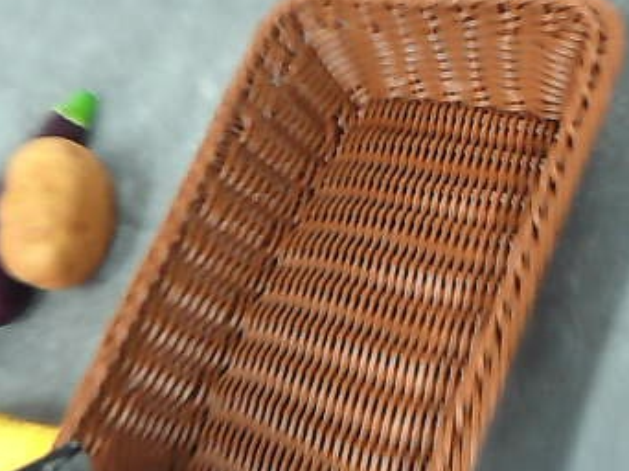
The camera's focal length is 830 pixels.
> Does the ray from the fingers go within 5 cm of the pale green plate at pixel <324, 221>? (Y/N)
No pale green plate in this image
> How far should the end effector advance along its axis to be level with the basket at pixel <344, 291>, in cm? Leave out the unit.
26.5
